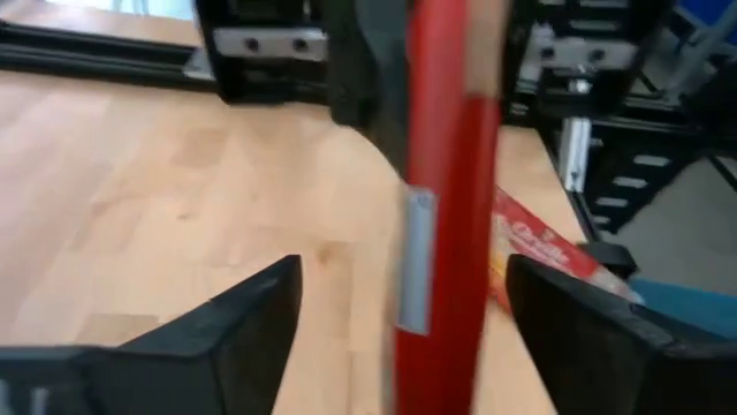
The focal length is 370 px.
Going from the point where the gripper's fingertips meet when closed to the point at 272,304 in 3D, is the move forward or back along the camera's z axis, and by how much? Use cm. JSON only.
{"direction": "back", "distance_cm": 2.8}

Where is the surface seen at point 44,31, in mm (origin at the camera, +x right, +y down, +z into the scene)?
(-398, -219, 450)

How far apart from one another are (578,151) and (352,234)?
10.67 inches

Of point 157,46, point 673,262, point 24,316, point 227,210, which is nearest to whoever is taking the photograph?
point 24,316

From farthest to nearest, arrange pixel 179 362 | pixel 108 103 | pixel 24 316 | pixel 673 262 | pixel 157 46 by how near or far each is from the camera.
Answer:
pixel 673 262 → pixel 157 46 → pixel 108 103 → pixel 24 316 → pixel 179 362

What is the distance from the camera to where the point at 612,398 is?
6.7 cm

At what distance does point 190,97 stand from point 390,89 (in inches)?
16.23

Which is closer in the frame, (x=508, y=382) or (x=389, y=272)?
(x=508, y=382)

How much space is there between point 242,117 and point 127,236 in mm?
184

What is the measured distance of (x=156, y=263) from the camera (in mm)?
295

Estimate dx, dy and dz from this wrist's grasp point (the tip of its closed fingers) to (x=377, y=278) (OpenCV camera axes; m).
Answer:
(-0.005, 0.037, 0.203)

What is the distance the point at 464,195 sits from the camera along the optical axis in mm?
74

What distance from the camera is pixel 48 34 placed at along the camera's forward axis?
0.449 m

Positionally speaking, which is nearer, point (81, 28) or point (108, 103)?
point (108, 103)

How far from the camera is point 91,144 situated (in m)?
0.369

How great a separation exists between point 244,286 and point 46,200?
1.139ft

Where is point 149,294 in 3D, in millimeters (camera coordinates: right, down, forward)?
(-167, 62, 278)

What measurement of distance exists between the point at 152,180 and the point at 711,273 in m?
1.740

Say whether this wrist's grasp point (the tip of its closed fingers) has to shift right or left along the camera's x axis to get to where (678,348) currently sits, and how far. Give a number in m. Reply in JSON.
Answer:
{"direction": "right", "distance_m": 0.037}

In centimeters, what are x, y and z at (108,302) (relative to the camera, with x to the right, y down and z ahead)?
(-19.2, 6.6, 27.0)

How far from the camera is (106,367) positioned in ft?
0.125

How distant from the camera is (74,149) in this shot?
36.2cm

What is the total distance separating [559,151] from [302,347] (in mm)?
374

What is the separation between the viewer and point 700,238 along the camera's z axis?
143.6cm

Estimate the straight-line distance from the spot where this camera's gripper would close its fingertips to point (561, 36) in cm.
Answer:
11.7

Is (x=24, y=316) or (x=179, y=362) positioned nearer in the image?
(x=179, y=362)

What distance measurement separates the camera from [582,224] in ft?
1.260
